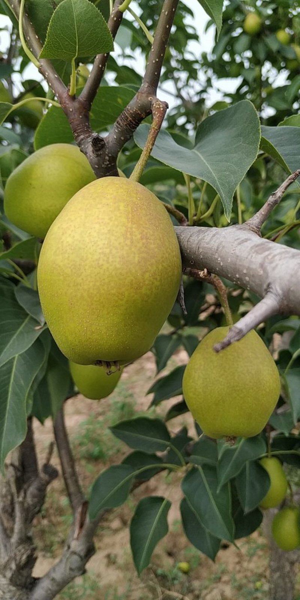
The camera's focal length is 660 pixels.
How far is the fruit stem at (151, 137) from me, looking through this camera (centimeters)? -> 39.0 cm
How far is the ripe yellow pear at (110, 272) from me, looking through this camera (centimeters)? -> 35.3 cm
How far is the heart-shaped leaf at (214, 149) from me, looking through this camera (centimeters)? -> 42.8 cm
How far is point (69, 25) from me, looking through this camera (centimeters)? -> 40.1 cm
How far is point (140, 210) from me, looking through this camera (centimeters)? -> 37.6 cm
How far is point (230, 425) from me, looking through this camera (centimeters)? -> 48.2 cm
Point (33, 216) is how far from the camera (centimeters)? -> 52.7 cm
